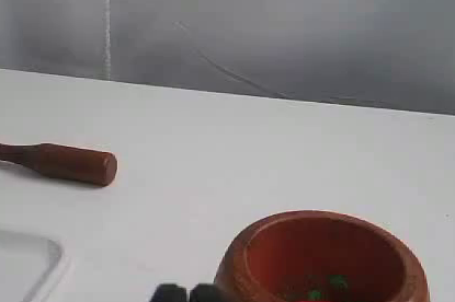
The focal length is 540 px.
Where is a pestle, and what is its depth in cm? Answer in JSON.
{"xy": [45, 160], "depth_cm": 51.3}
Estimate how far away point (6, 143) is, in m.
0.584
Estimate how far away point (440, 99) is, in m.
0.748
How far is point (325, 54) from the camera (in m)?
0.754
